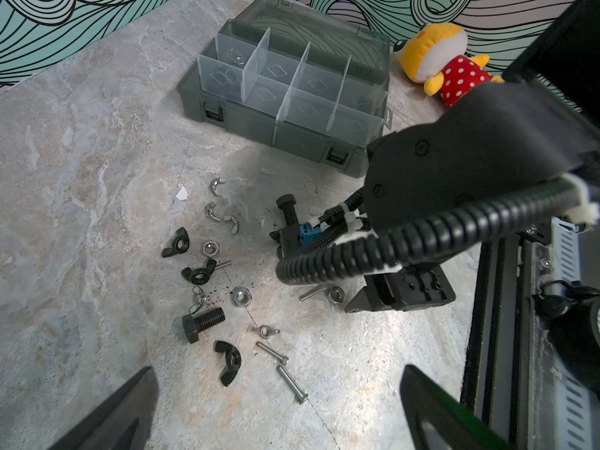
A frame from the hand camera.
Is your hand currently to the left of the black bolt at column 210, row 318?
no
As seen in this image, should the gripper go up or down to move away from the thin screw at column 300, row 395?
up
Which way, up or down in the image, would the thin screw have to slide to end up at the black bolt?
up
Is the thin screw left of the claw?
no
